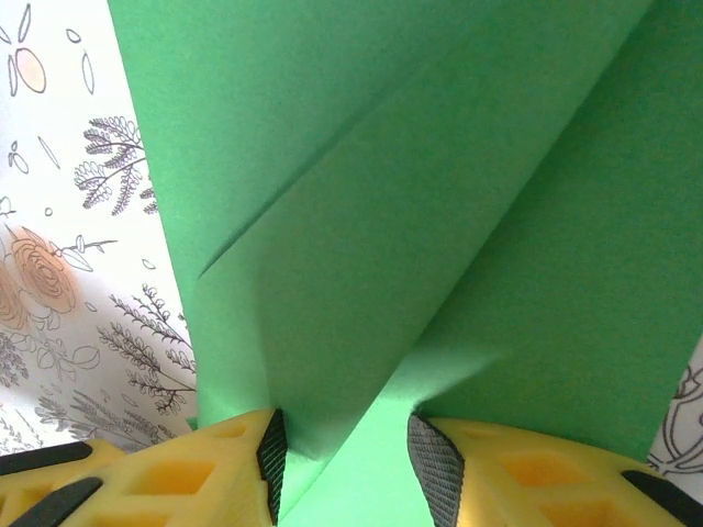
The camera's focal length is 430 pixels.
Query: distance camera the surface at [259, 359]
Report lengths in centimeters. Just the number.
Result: 9.2
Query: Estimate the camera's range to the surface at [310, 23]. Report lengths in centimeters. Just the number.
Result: 6.1
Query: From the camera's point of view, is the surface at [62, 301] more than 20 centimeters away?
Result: No
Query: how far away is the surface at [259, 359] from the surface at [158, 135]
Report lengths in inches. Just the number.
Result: 2.0
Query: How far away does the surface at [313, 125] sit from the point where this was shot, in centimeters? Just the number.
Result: 6.8
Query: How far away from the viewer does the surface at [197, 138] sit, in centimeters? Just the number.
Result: 7.9
